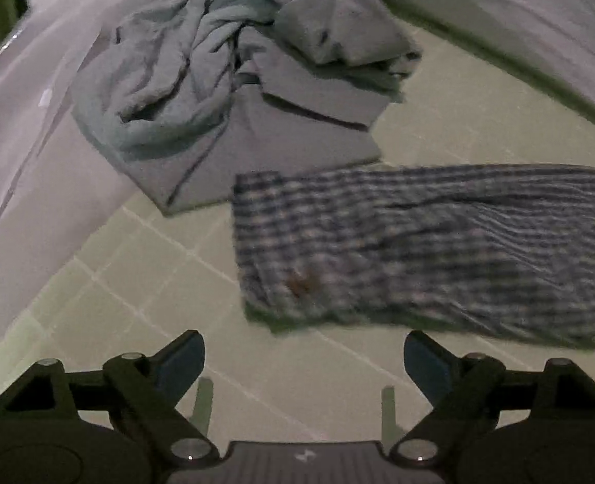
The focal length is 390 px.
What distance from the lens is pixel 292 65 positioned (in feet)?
0.905

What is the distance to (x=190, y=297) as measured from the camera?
19.9 cm

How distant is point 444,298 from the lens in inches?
8.08

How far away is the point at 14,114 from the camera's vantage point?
9.83 inches

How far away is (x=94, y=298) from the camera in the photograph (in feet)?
0.625

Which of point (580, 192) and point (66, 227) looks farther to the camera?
point (580, 192)

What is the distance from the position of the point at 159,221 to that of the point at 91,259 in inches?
1.92

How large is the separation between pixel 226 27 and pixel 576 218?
33.0 cm

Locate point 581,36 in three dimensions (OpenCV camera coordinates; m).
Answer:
(0.327, -0.238, 0.300)

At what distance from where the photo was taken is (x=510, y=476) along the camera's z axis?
1.81 inches

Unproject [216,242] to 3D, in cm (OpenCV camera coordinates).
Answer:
(-4.7, 0.0, 21.9)

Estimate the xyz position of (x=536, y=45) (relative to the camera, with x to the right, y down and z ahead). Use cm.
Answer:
(27.8, -23.0, 33.7)

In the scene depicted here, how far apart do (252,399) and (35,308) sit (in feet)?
0.454

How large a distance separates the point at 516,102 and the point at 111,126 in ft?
1.256

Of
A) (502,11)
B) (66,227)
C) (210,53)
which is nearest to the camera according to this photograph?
(66,227)

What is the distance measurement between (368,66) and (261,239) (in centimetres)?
18.3

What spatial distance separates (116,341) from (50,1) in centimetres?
36.9

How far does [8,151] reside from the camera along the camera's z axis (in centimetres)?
23.8

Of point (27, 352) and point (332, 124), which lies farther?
point (332, 124)

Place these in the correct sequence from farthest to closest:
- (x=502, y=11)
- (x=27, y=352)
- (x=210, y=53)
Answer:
(x=502, y=11) > (x=210, y=53) > (x=27, y=352)

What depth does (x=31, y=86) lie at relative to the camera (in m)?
0.261

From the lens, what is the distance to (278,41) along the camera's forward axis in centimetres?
28.0

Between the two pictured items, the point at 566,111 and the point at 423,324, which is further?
the point at 566,111
